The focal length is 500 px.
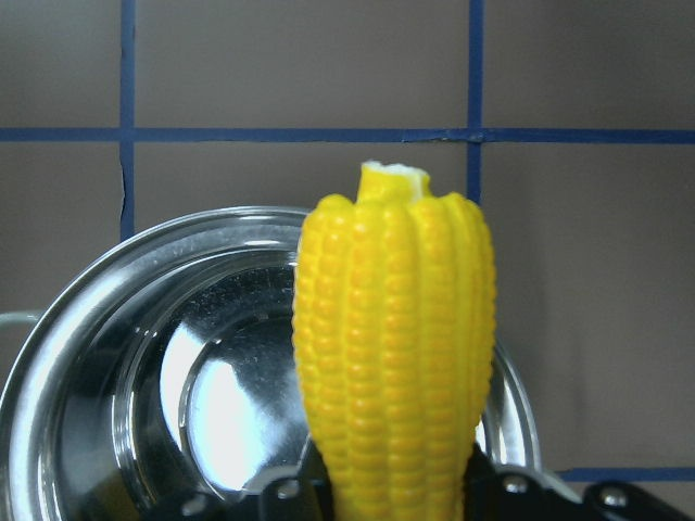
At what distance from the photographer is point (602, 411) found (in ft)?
1.15

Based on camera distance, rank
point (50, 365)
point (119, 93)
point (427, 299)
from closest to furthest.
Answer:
1. point (427, 299)
2. point (50, 365)
3. point (119, 93)

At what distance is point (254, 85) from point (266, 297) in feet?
0.49

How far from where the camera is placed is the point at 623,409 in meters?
0.35

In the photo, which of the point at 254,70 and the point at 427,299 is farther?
the point at 254,70

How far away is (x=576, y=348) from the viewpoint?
35.0 centimetres

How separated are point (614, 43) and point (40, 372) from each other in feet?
1.31

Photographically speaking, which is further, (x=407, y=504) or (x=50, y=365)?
(x=50, y=365)

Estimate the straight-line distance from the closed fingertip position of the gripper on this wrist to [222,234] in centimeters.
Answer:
11.5

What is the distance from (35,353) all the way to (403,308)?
0.587 ft

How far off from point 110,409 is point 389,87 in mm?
266

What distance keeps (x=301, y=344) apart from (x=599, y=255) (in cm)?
29.0

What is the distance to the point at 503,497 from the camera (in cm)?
11.2

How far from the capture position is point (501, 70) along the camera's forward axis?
1.148 feet

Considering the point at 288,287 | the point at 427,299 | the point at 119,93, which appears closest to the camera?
the point at 427,299

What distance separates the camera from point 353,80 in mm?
349

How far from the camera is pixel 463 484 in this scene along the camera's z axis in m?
0.13

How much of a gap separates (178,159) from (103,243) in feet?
0.26

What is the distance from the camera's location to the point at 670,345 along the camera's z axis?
0.35m

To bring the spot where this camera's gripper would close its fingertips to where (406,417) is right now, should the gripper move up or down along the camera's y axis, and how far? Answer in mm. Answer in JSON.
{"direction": "up", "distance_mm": 21}

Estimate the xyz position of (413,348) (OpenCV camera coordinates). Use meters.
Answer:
(0.015, 0.020, 0.116)

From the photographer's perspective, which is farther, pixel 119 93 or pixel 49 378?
pixel 119 93

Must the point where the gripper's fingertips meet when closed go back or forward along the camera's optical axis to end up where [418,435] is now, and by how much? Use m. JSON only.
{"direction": "back", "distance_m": 0.041}

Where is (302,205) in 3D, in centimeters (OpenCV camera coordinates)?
(-3.2, -3.9, 34.9)

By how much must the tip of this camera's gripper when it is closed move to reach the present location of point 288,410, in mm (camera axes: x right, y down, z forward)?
(-51, 38, 164)

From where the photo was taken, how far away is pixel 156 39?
0.35 metres

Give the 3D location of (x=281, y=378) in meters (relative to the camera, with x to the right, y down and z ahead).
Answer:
(-0.043, 0.075, 0.325)
